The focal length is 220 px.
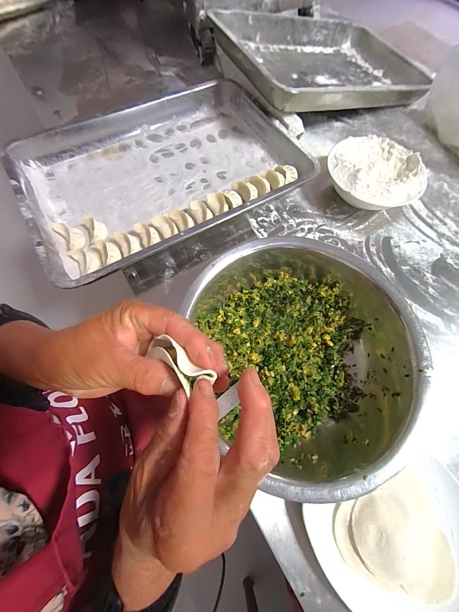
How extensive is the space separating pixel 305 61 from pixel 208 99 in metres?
0.283

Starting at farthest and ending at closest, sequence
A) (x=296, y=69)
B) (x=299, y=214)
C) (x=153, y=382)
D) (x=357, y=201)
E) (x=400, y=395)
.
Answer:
(x=296, y=69)
(x=299, y=214)
(x=357, y=201)
(x=400, y=395)
(x=153, y=382)

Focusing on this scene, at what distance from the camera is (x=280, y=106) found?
41.2cm

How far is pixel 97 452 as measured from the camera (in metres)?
0.235

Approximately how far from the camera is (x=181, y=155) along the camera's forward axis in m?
0.466

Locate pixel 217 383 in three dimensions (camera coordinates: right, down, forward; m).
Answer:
(-0.008, 0.052, 0.151)

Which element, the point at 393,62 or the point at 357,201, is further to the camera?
the point at 393,62

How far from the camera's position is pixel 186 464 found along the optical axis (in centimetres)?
11.2

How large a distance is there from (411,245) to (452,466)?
1.089 feet

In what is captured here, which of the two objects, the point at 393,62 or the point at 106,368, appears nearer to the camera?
the point at 106,368

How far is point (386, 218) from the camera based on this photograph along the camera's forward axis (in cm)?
41.8

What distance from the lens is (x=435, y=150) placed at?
486mm

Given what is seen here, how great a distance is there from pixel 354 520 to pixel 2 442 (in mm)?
357

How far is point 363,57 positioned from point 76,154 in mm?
763

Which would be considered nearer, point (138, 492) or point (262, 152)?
point (138, 492)

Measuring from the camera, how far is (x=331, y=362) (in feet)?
1.012

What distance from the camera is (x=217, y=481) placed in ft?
0.399

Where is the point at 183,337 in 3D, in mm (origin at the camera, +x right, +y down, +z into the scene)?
(-30, 20, 144)

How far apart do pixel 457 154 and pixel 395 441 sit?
0.620m

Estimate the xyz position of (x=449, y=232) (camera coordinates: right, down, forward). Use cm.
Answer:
(40.3, -13.5, 40.9)

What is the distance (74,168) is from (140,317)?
0.472m

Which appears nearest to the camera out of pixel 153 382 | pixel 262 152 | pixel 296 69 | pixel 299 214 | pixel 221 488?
pixel 221 488

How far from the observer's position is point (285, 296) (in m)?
0.312
